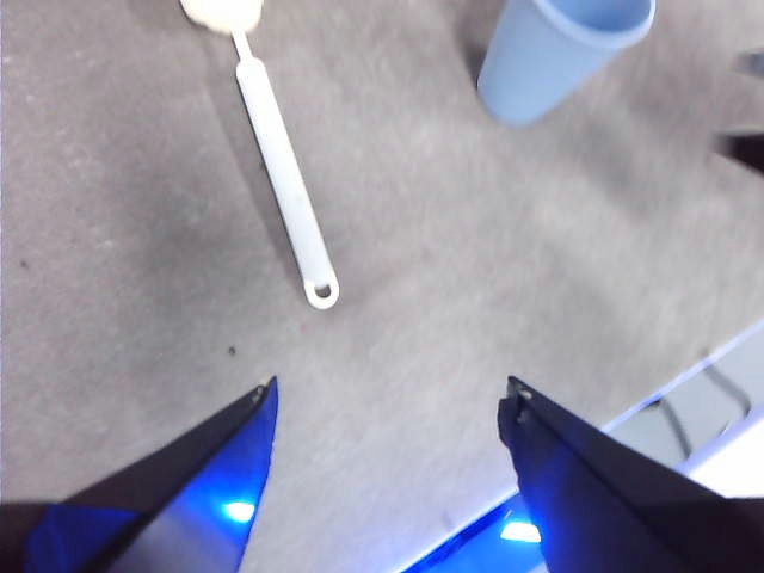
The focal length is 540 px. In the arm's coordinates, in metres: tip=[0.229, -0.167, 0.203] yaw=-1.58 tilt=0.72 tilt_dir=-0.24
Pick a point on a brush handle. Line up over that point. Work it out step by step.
Brush handle: at (319, 279)
Spot straight below the gripper: (325, 445)
Gap right in the picture ≈ -0.008 m
Gap up in the picture ≈ 0.098 m
Picture right, in the arm's axes = (cos(yaw), sin(yaw)) = (cos(-1.58), sin(-1.58)) = (-0.009, -1.000)
Picture up, in the arm's axes = (-sin(yaw), cos(yaw)) = (1.000, -0.009)
Move = gap right * picture right + gap up * picture up = -0.008 * (-0.009, -1.000) + 0.098 * (1.000, -0.009) = (0.098, 0.007) m
New position = tip + move = (0.229, -0.167) + (0.098, 0.007) = (0.327, -0.160) m
Length of the move = sqrt(0.098^2 + 0.007^2) = 0.098 m
Already lined up (within 0.02 m)? 0.098 >= 0.02, so no
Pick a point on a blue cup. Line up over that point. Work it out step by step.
Blue cup: at (550, 44)
Spot straight below the gripper: (325, 445)
Gap right in the picture ≈ 0.120 m
Gap up in the picture ≈ 0.228 m
Picture right, in the arm's axes = (cos(yaw), sin(yaw)) = (cos(-1.58), sin(-1.58)) = (-0.009, -1.000)
Picture up, in the arm's axes = (-sin(yaw), cos(yaw)) = (1.000, -0.009)
Move = gap right * picture right + gap up * picture up = 0.120 * (-0.009, -1.000) + 0.228 * (1.000, -0.009) = (0.227, -0.122) m
New position = tip + move = (0.229, -0.167) + (0.227, -0.122) = (0.456, -0.289) m
Length of the move = sqrt(0.227^2 + (-0.122)^2) = 0.258 m
Already lined up (within 0.02 m)? 0.258 >= 0.02, so no
